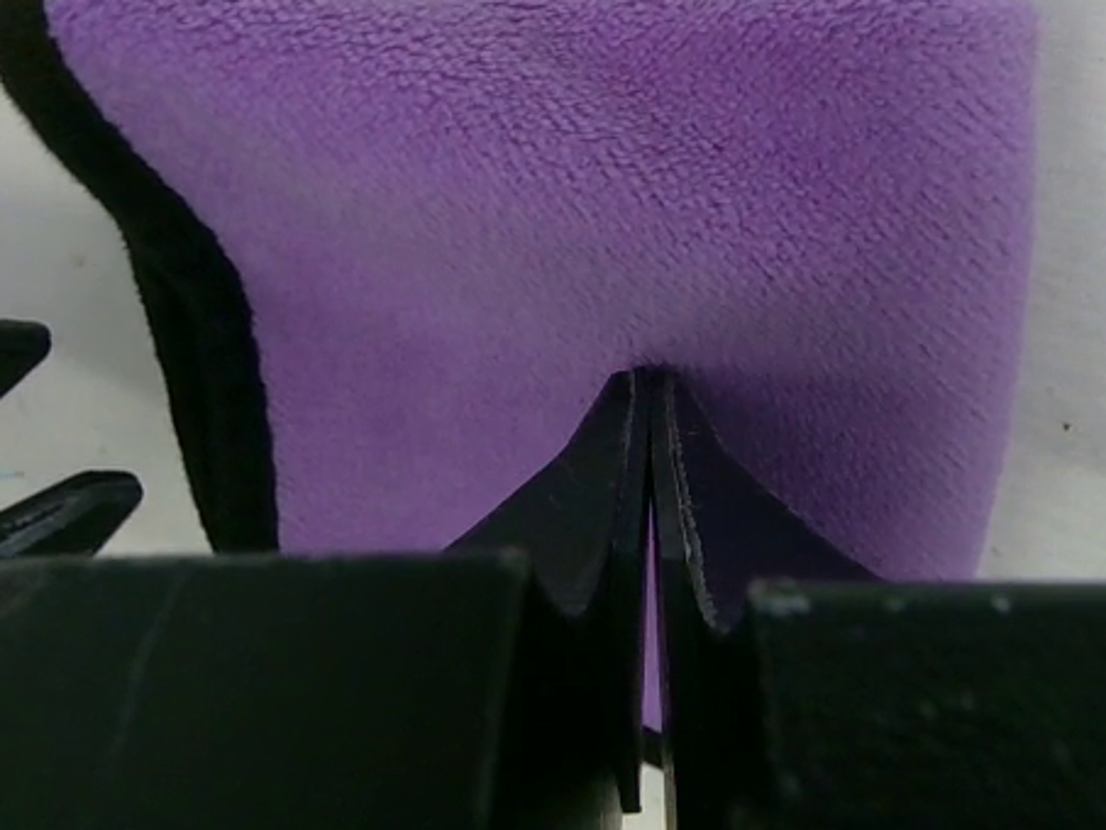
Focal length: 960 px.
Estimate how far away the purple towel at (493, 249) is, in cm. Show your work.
Real size ≈ 13.6 cm
Endpoints: (126, 233), (1023, 273)
Apparent size = √((1023 - 126)² + (273 - 233)²) = 898 px
Distance = focal length · real size / apparent size = 960 · 13.6 / 898 = 14.5 cm
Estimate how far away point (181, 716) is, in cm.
3.1
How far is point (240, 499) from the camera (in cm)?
17.9
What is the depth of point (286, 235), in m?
0.153
